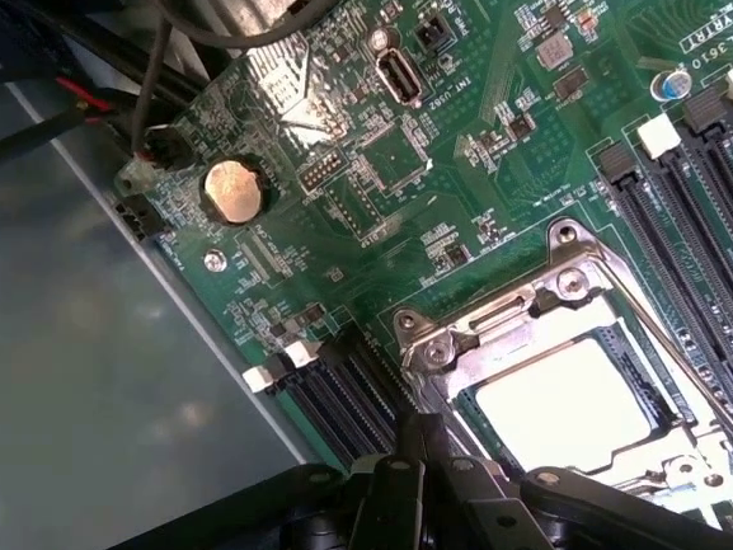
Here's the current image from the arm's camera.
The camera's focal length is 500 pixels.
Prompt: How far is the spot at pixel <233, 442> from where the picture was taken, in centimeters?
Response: 16.7 centimeters

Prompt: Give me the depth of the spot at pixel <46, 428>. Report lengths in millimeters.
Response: 123 millimeters

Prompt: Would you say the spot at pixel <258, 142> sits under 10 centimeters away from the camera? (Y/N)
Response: N

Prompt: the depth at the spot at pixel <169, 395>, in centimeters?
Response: 15.6 centimeters

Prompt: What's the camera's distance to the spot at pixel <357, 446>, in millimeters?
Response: 182 millimeters

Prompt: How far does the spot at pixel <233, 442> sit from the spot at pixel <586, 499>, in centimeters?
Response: 11.5 centimeters

